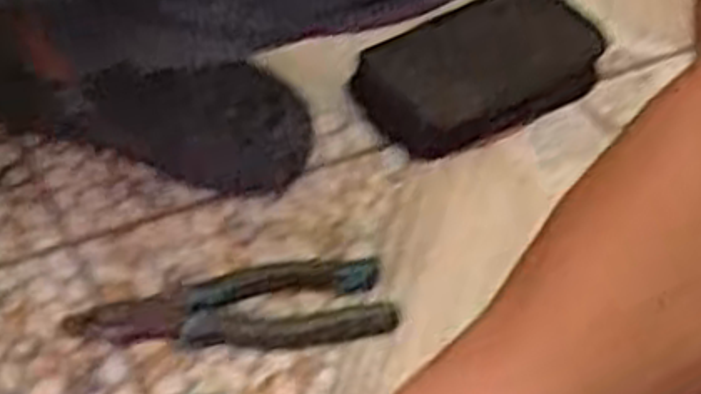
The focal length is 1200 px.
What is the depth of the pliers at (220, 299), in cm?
73.1
